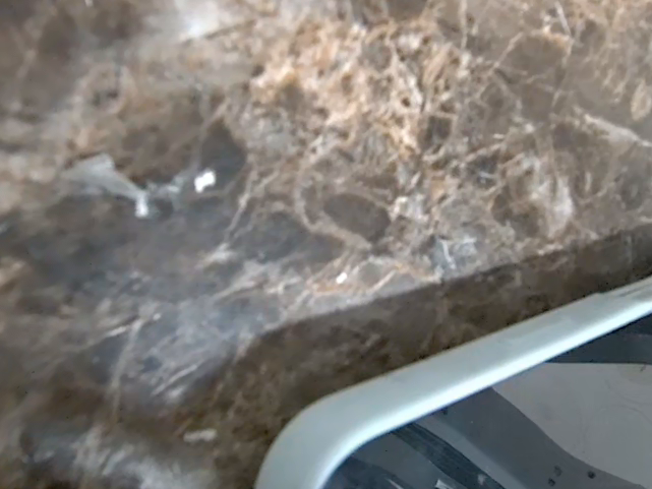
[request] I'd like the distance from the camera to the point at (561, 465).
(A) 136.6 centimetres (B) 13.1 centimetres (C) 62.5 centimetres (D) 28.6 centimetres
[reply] B
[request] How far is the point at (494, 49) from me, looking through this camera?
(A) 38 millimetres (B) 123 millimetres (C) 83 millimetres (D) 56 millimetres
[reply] B
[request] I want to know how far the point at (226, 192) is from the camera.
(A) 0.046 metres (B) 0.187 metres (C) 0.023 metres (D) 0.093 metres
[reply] D
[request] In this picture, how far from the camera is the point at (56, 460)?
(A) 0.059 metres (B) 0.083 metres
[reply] B
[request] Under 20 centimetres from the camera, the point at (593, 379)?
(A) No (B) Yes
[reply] B
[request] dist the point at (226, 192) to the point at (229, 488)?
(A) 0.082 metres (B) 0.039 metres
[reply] B
